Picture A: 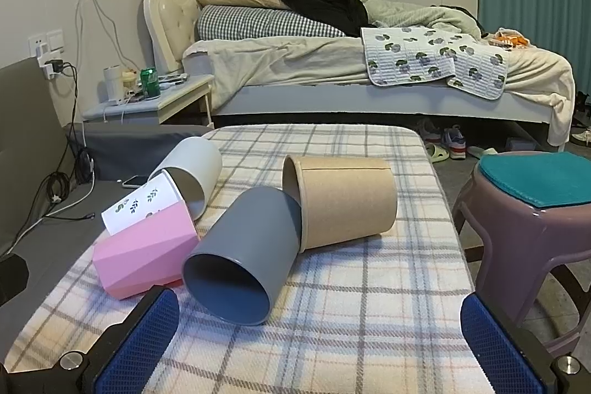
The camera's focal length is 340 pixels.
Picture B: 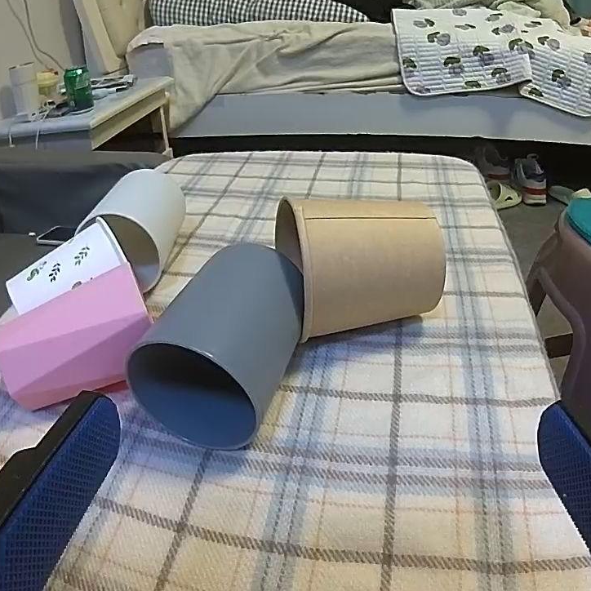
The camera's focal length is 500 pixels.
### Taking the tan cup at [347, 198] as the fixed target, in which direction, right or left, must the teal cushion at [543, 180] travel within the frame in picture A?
left

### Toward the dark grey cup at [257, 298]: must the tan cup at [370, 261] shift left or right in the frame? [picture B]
left

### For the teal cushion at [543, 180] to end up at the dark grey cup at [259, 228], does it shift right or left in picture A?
left

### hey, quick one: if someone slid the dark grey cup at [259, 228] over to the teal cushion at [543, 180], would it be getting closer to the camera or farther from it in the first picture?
farther

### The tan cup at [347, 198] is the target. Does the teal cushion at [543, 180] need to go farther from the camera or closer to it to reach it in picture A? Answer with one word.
closer

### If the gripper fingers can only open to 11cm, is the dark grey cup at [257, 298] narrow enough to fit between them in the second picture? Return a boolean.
True

